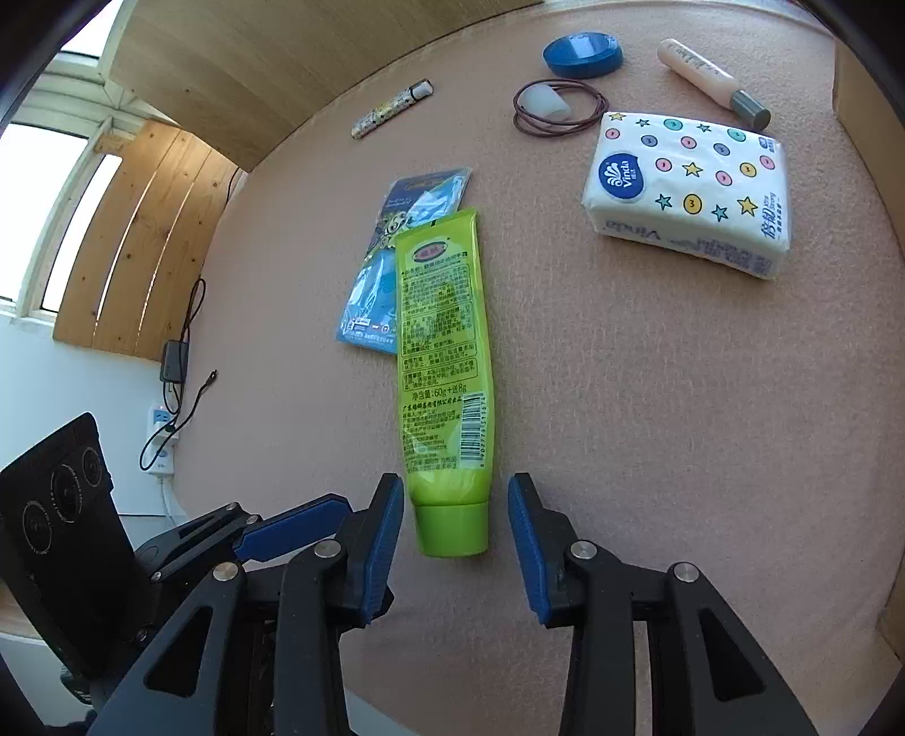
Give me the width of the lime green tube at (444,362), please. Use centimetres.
Somewhere near 3.7 centimetres.
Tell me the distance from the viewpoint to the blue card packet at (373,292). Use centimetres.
Roughly 18.1 centimetres.
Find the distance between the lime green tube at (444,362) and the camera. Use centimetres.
Roughly 13.0 centimetres from the viewpoint.
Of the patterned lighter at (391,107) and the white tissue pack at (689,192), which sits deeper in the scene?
I'd go with the patterned lighter.
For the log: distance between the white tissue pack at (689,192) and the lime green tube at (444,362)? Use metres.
Somewhere around 0.107 metres.
